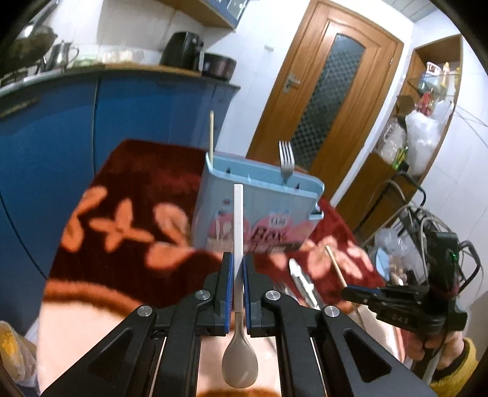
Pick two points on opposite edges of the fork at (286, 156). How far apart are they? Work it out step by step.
Actual size ≈ 5.8 cm
Edges: (285, 141), (289, 178)
Apparent size = √((289 - 285)² + (178 - 141)²) = 37 px
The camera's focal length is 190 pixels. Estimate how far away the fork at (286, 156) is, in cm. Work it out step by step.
Distance = focal length · actual size / apparent size = 190 · 5.8 / 37 = 29.8 cm
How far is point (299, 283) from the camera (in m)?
0.246
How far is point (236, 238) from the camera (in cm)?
12.5
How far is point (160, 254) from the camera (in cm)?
21.3
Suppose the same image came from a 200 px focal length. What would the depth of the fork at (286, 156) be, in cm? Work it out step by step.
Distance = focal length · actual size / apparent size = 200 · 5.8 / 37 = 31.4 cm
